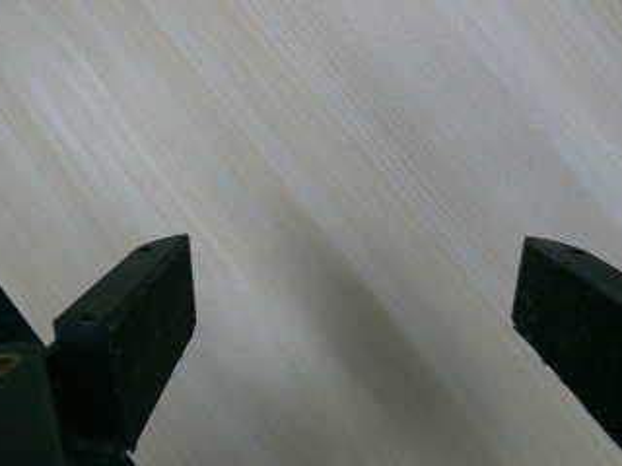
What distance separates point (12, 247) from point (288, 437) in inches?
4.89

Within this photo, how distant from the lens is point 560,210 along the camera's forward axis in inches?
5.67

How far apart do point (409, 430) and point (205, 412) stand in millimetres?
74

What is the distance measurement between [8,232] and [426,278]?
0.508 ft

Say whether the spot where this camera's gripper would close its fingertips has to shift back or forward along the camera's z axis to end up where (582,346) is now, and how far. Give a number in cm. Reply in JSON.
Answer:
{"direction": "back", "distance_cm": 3.5}

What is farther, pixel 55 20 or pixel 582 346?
pixel 55 20

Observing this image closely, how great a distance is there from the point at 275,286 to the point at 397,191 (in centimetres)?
5.5

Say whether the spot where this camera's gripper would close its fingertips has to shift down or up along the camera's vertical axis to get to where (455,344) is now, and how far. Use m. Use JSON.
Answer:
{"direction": "down", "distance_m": 0.033}

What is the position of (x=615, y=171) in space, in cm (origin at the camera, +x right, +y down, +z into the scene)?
(10.5, -2.1, 14.2)

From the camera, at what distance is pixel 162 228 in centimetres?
15.4

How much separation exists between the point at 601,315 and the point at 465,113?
0.305 feet

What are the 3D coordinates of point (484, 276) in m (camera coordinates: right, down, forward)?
(0.061, 0.015, 0.146)

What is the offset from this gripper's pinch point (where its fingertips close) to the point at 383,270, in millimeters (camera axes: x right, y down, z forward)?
(15, 7, 37)

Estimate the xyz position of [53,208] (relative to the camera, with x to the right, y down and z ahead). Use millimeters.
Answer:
(-95, -9, 157)

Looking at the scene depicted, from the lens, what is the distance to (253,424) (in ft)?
0.504

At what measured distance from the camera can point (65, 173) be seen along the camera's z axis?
0.514 feet

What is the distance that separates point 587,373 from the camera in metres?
0.076

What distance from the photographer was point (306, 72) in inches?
5.88

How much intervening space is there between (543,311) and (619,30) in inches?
4.53

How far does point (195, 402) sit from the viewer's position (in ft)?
0.508

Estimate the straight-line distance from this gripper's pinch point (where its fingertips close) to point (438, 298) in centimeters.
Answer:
5.2

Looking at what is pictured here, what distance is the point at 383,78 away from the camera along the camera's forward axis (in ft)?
0.484

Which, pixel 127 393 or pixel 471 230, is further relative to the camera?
pixel 471 230

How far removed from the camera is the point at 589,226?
0.143 metres

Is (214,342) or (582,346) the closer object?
(582,346)
